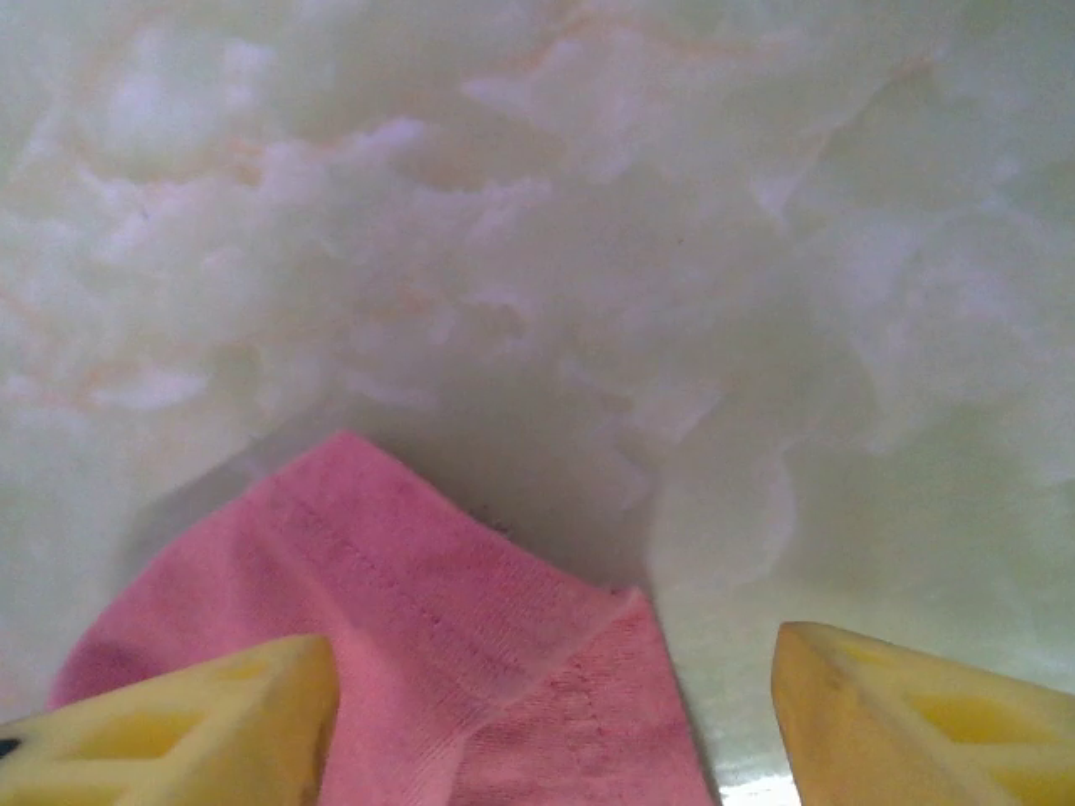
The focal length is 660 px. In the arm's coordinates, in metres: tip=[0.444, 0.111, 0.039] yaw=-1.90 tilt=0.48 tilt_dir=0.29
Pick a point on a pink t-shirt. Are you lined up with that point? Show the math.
Pink t-shirt: pixel (454, 655)
Spot straight below the gripper: (578, 624)
Gap right in the image ≈ -0.020 m
Gap up in the image ≈ -0.005 m
Image right, in the arm's axes = (cos(yaw), sin(yaw)) = (cos(-1.90), sin(-1.90)) = (-0.323, -0.946)
Image up, in the arm's axes = (-sin(yaw), cos(yaw)) = (0.946, -0.323)
Move = gap right * image right + gap up * image up = -0.020 * (-0.323, -0.946) + (-0.005) * (0.946, -0.323) = (0.002, 0.021) m
New position = tip + move = (0.444, 0.111) + (0.002, 0.021) = (0.446, 0.132) m
Length of the move = sqrt(0.002^2 + 0.021^2) = 0.021 m
Lined up (within 0.02 m)? 0.021 >= 0.02, so no
